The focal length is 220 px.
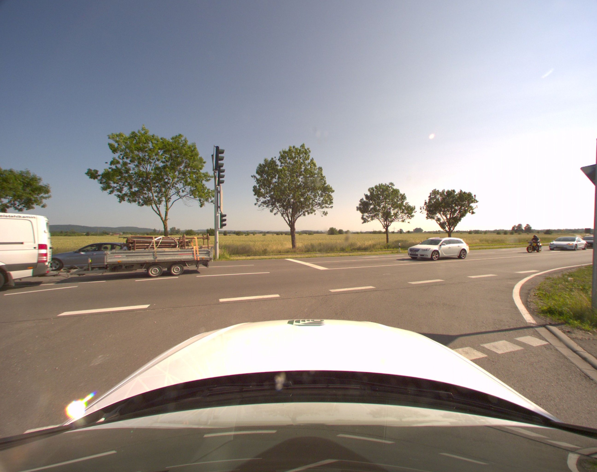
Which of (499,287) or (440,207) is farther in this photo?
(440,207)

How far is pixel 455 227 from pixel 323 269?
124ft

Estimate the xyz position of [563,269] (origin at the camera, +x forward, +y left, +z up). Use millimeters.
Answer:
(10450, -12221, -1586)

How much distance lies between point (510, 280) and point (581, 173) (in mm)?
4705

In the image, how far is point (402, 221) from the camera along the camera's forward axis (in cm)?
3404

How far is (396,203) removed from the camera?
34269mm

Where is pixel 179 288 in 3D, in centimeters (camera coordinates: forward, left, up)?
(686, 378, -162)

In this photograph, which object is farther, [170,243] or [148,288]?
[170,243]

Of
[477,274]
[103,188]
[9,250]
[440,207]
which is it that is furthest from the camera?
[440,207]

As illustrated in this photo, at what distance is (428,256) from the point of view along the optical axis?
14544 mm

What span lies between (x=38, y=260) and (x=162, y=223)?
679 inches

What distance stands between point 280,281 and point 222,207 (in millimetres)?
12730

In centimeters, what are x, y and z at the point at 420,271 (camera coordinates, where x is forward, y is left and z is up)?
(991, -525, -162)

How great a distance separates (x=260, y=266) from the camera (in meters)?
12.5

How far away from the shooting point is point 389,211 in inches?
1298

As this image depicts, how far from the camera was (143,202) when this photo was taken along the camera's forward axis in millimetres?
25485

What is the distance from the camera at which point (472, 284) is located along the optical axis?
23.9ft

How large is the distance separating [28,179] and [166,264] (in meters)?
24.7

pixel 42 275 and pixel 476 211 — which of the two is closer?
pixel 42 275

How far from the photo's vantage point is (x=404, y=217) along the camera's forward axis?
32.0 meters

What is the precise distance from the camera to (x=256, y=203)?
27886 mm

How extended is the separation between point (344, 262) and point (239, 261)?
7.28 metres

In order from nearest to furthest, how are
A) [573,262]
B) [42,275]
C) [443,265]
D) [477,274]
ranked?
[42,275], [477,274], [443,265], [573,262]
